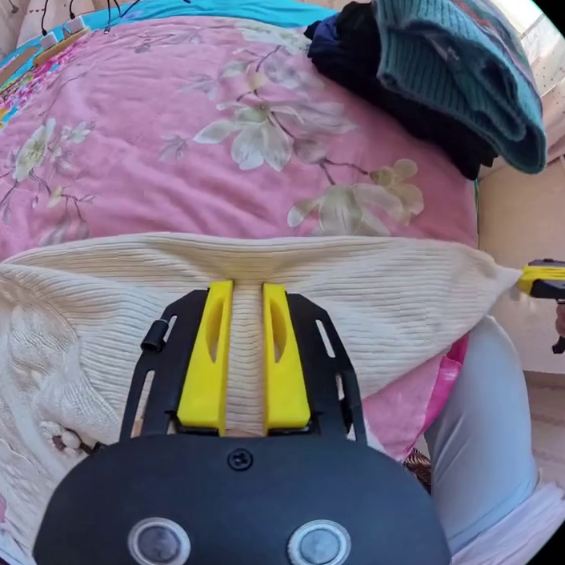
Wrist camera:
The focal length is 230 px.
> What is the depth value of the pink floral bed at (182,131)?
around 20cm
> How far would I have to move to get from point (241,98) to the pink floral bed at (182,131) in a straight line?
around 9cm
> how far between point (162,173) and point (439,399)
around 41cm
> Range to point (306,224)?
around 20cm
